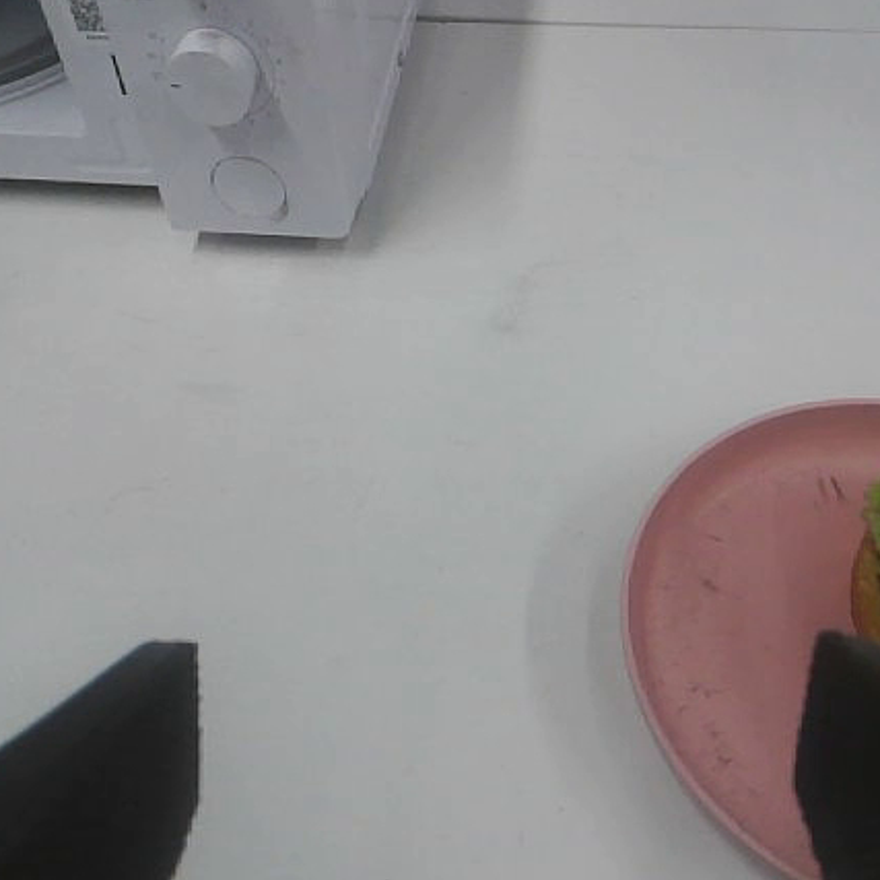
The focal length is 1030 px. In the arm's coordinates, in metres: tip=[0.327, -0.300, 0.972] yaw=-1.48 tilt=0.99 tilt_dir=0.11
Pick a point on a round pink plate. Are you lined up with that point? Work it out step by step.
Round pink plate: at (728, 611)
Going straight down, the gripper lands: below the image
Offset right in the image ≈ 0.088 m
Offset up in the image ≈ 0.132 m
Image right, in the arm's axes = (cos(yaw), sin(yaw)) = (cos(-1.48), sin(-1.48)) = (0.091, -0.996)
Image up, in the arm's axes = (-sin(yaw), cos(yaw)) = (0.996, 0.091)
Move = offset right × image right + offset up × image up = 0.088 × (0.091, -0.996) + 0.132 × (0.996, 0.091) = (0.139, -0.076) m
New position = tip + move = (0.327, -0.300) + (0.139, -0.076) = (0.466, -0.376) m
Distance to move = √(0.139² + (-0.076)²) = 0.158 m
Lined up (within 0.02 m)? 0.158 ≥ 0.02, so no
